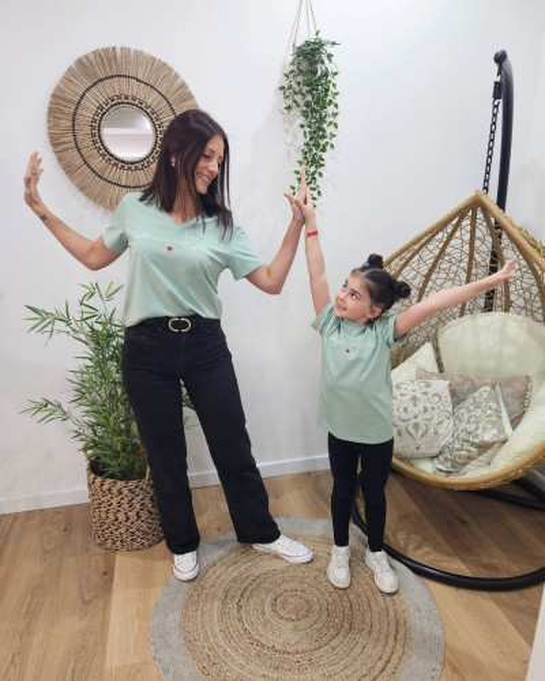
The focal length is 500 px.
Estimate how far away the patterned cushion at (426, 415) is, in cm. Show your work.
Opposite edges: (424, 378), (424, 459)
True span ≈ 31.9 cm
Apparent span = 459 - 378 = 81 px
Depth = focal length · true span / apparent span = 500 · 31.9 / 81 = 196.9 cm
